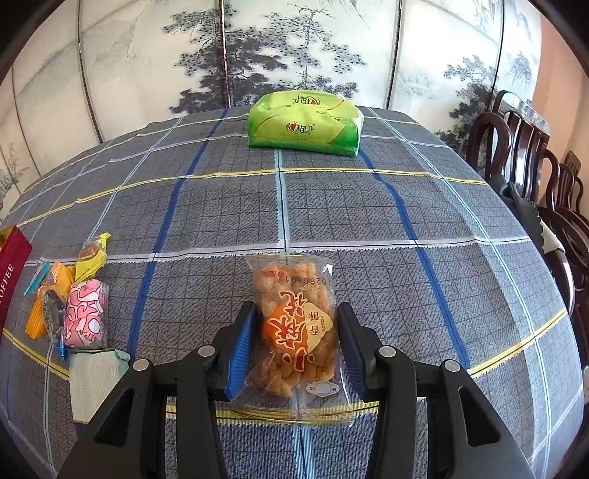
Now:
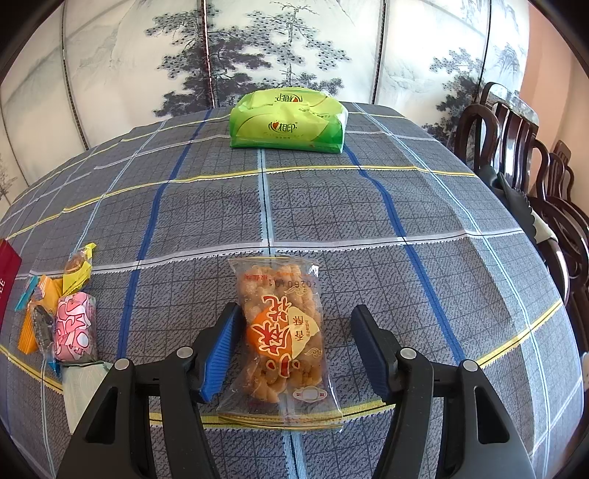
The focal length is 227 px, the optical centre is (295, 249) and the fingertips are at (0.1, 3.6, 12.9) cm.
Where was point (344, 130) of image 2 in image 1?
[359, 134]
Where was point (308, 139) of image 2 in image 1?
[325, 142]
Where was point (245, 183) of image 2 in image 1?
[263, 182]
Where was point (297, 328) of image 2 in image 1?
[313, 323]
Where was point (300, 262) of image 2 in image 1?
[316, 260]
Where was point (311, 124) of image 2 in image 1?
[328, 127]
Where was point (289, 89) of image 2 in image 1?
[307, 91]
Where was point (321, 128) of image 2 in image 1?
[337, 131]
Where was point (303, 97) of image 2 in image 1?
[320, 100]
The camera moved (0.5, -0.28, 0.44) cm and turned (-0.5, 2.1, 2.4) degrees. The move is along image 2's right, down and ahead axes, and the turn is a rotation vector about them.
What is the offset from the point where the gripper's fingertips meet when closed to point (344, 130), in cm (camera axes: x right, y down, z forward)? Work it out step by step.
Same point in image 1: (359, 134)
Lens distortion: too large to triangulate
Depth ≈ 22.0 cm
Right of the camera ≈ 5.3 cm
Down from the camera ≈ -13.1 cm
From the fingertips = (right, down, depth) - fingertips = (5.3, -13.1, 22.0) - (0.1, 3.6, 12.9) = (5.2, -16.7, 9.1) cm
Between the fingers? no
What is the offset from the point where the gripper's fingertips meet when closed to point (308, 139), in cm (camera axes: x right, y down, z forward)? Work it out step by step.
Same point in image 1: (325, 142)
Lens distortion: small
Corrected for the turn = (325, 142) rotated by (0.5, -2.1, -2.4) degrees = (312, 139)
Shift in x = 312 - 308 = 4 px, too small to triangulate
Depth ≈ 22.9 cm
Right of the camera ≈ 1.5 cm
Down from the camera ≈ -12.1 cm
From the fingertips = (right, down, depth) - fingertips = (1.5, -12.1, 22.9) - (0.1, 3.6, 12.9) = (1.4, -15.7, 10.0) cm
Between the fingers? no
